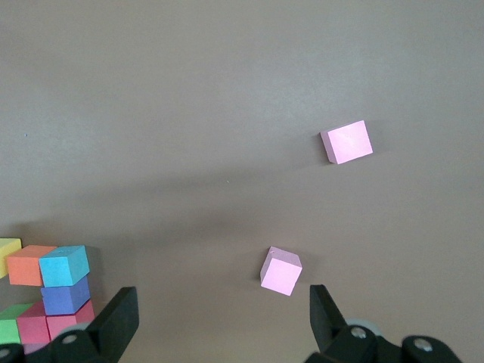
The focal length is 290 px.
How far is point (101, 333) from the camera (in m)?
0.11
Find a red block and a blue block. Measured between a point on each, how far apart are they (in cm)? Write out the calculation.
Red block: pixel (32, 321), depth ≈ 58.5 cm
Blue block: pixel (64, 265), depth ≈ 56.0 cm
Gap across the image ≈ 14.5 cm
Depth gap = 58.5 - 56.0 = 2.5 cm
Distance = √(gap across the image² + depth gap²) = √(14.5² + 2.5²) = 14.7 cm
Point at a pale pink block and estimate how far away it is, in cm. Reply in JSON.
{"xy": [57, 323], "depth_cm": 58.1}
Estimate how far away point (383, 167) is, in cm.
55.7
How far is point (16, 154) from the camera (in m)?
0.59
